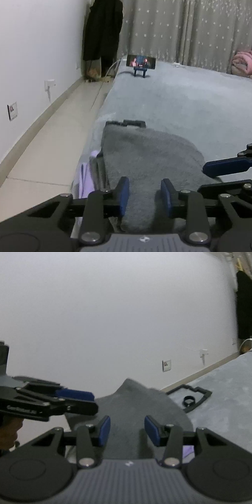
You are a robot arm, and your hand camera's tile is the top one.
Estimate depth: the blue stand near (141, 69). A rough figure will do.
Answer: Maybe 97 cm.
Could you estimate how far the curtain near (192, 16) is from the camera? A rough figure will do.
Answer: Somewhere near 212 cm.
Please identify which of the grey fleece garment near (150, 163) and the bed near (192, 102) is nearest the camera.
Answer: The grey fleece garment is nearer.
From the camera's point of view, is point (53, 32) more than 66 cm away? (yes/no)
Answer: Yes
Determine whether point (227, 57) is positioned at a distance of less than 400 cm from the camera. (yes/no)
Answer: Yes
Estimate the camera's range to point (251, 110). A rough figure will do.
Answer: 67 cm, roughly.
